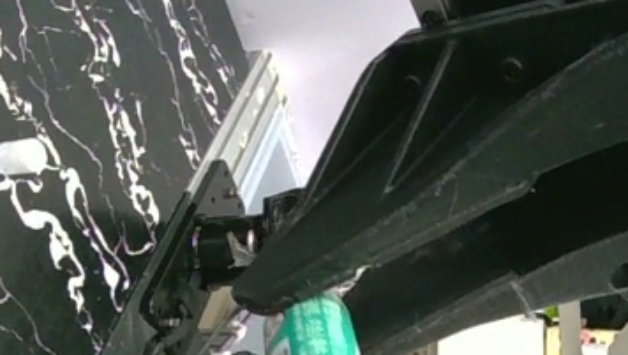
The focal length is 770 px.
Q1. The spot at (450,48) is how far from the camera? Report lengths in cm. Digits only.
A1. 18.2

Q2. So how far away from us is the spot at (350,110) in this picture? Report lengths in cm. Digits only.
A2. 19.4

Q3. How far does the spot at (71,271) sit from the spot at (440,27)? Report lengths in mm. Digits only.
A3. 396

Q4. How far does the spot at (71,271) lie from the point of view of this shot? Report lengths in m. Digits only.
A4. 0.522

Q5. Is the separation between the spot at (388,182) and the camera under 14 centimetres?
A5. No

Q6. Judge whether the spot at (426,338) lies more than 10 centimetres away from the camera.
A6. Yes

